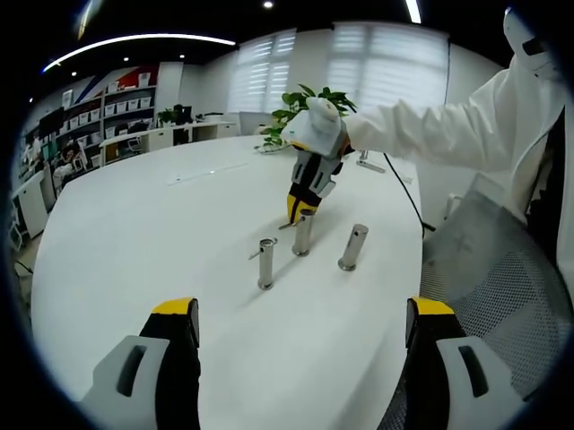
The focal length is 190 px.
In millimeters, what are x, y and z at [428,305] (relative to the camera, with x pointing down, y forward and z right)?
(51, 85, 77)

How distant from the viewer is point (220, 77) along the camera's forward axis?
321.3 centimetres

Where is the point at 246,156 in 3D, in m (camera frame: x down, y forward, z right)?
(-0.252, 0.715, -0.213)

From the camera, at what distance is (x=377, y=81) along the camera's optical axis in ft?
5.821

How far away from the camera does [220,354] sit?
0.127 m

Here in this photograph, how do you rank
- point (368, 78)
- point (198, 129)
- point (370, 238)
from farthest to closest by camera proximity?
1. point (198, 129)
2. point (368, 78)
3. point (370, 238)

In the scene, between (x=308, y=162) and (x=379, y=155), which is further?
(x=379, y=155)

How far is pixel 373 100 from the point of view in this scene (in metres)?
1.916

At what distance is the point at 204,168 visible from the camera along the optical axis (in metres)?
0.532

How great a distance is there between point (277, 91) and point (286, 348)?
3.348 metres

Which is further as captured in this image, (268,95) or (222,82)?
(222,82)

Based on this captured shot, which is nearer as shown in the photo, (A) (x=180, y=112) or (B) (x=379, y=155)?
(B) (x=379, y=155)

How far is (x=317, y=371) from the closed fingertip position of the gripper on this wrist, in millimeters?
79

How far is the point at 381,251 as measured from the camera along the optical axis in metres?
0.298

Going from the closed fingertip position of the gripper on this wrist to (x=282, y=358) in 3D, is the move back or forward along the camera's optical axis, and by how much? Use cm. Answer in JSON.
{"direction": "forward", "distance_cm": 2.1}

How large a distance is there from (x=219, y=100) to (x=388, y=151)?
455.4cm

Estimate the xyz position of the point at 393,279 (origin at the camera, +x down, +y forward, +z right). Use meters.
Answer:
(0.088, 0.243, 0.137)

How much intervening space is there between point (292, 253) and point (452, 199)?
200.5 cm

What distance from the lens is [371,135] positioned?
255 millimetres

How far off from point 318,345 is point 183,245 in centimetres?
22.4

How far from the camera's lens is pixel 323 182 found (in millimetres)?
281

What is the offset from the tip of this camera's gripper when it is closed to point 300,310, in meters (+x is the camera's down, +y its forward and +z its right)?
(0.040, 0.071, -0.002)

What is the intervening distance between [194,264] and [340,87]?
270.1 cm

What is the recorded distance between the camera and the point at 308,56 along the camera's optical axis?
82.81 inches

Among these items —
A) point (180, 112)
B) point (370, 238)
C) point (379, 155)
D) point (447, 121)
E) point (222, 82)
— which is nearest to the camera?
point (447, 121)

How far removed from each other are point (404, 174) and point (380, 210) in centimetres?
65.6

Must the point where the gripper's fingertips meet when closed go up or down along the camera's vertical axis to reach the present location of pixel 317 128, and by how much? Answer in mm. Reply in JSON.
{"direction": "up", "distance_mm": 172}
